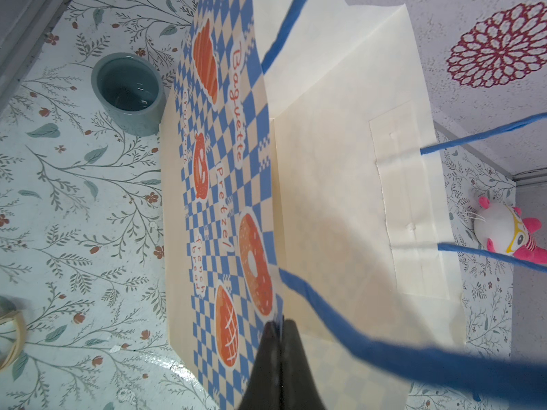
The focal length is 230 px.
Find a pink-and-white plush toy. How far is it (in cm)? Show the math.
Location: (503, 232)
Edges: (508, 254), (520, 213)
Span in the image = sqrt((520 - 508)^2 + (254 - 213)^2) = 43 px
Real span: about 10.0 cm
Distance = focal length * real span / span in the image = 230 * 10.0 / 43 = 53.5 cm
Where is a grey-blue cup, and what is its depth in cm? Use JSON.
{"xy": [127, 84], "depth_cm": 32.6}
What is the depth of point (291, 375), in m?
0.065
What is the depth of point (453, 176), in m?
0.605
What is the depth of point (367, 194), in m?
0.234
